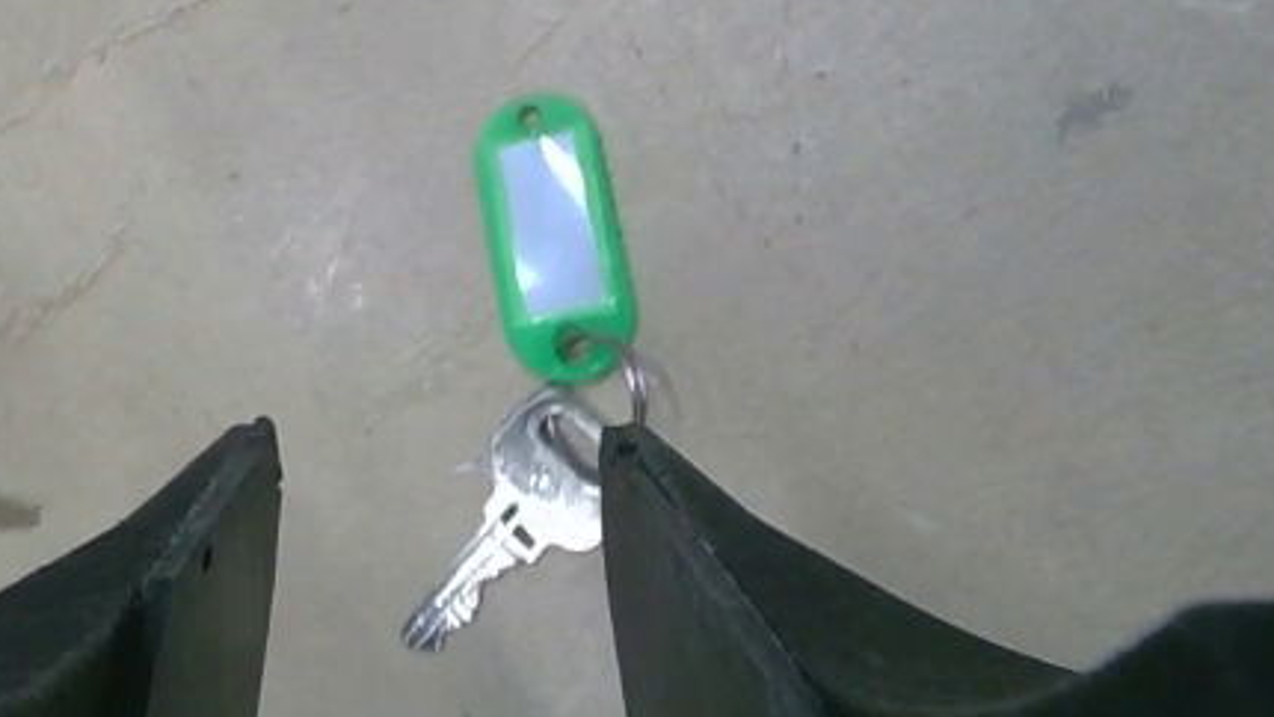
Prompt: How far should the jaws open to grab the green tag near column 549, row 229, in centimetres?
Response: approx. 2cm

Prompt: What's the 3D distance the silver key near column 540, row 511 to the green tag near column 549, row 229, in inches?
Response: approx. 2in

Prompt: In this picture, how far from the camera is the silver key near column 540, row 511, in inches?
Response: approx. 8in

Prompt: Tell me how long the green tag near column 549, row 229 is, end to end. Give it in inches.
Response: approx. 2in

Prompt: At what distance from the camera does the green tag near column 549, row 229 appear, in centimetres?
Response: approx. 21cm

